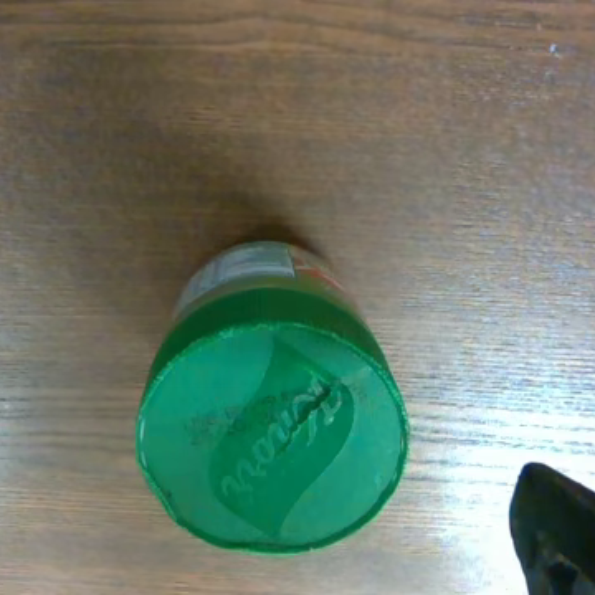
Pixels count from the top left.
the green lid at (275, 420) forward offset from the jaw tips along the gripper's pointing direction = 29 millimeters.
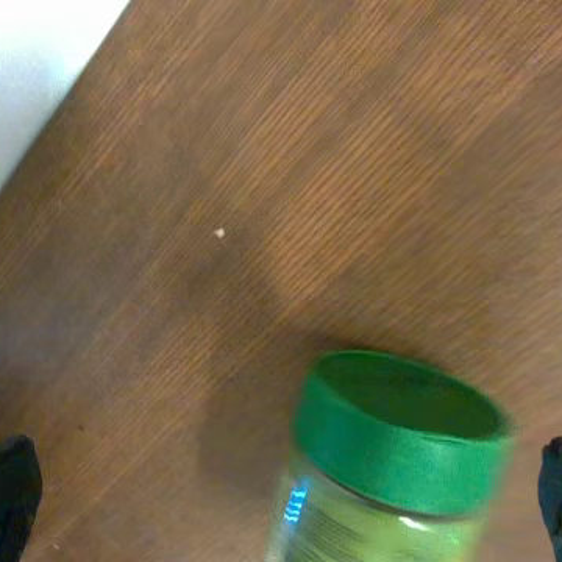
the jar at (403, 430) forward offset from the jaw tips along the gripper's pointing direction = 49 millimeters.
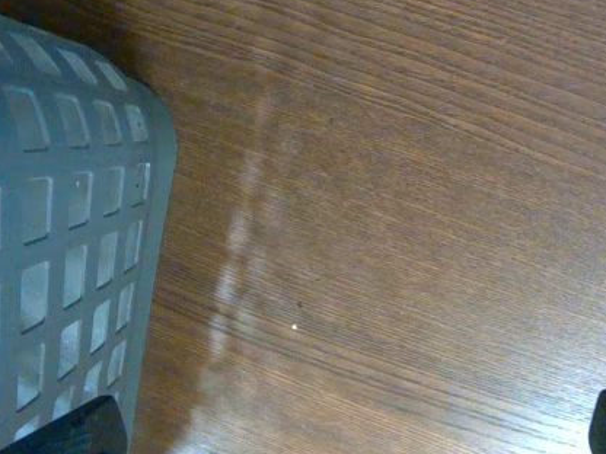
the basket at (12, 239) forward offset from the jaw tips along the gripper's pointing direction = 72 millimeters.
